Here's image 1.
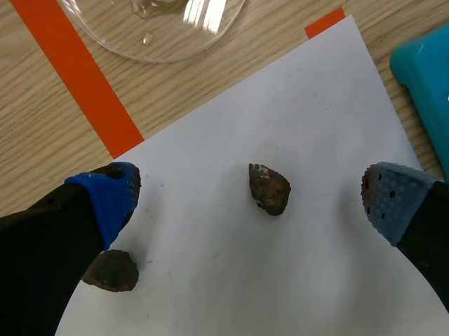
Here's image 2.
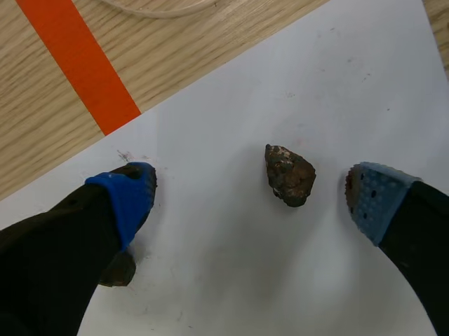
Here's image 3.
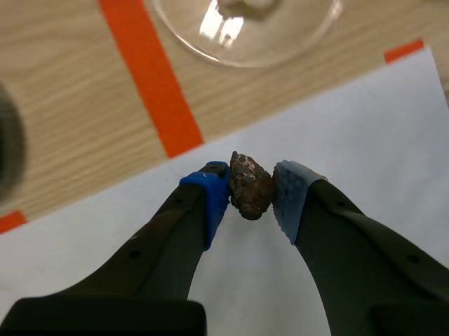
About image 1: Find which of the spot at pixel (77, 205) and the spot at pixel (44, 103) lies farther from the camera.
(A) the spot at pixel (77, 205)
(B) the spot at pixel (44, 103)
(B)
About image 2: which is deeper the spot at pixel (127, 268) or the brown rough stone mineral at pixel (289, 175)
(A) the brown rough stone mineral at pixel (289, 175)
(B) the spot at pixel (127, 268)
(B)
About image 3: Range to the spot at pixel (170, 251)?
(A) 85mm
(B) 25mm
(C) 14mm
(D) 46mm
(A)
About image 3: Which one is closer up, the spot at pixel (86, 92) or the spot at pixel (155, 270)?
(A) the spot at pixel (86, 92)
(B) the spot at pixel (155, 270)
(B)
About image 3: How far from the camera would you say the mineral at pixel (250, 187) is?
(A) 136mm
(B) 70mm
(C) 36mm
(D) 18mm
(A)
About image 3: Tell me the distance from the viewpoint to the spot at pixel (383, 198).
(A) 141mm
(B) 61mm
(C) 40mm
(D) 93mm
(A)
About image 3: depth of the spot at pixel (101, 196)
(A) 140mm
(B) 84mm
(A)
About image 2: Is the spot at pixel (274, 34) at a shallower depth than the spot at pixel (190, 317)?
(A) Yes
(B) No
(A)
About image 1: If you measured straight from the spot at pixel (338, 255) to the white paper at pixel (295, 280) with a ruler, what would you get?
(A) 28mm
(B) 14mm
(A)
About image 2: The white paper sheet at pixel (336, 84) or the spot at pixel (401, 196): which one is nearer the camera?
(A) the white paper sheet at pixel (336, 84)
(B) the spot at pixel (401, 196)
(B)
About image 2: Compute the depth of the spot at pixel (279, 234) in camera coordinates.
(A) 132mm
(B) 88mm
(A)
